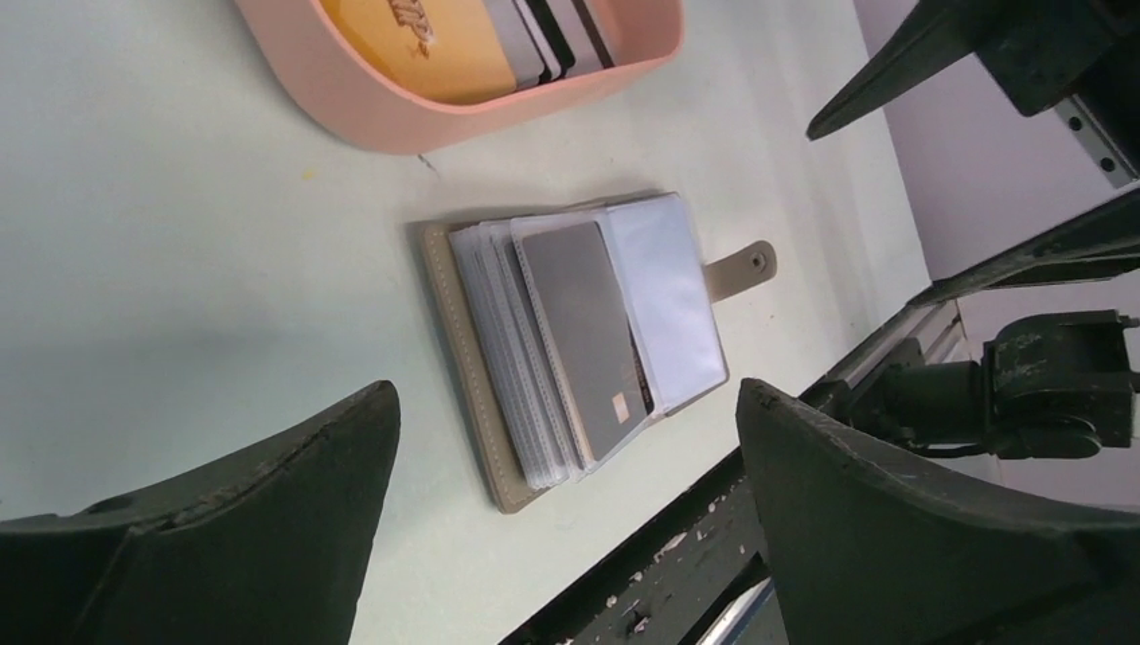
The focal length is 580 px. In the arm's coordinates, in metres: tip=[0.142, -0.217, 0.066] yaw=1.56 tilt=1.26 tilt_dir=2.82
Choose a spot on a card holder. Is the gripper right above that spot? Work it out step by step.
Card holder: pixel (746, 269)
Spot straight below the gripper: (438, 412)
Gap right in the picture ≈ 0.177 m
Gap up in the picture ≈ 0.089 m
Picture right, in the arm's axes = (cos(yaw), sin(yaw)) = (cos(1.56), sin(1.56)) = (0.011, 1.000)
Picture up, in the arm's axes = (-sin(yaw), cos(yaw)) = (-1.000, 0.011)
Move = gap right × picture right + gap up × picture up = 0.177 × (0.011, 1.000) + 0.089 × (-1.000, 0.011) = (-0.087, 0.178) m
New position = tip + move = (0.142, -0.217) + (-0.087, 0.178) = (0.055, -0.039) m
Length of the move = √((-0.087)² + 0.178²) = 0.198 m
Lined up (within 0.02 m)? 0.198 ≥ 0.02, so no
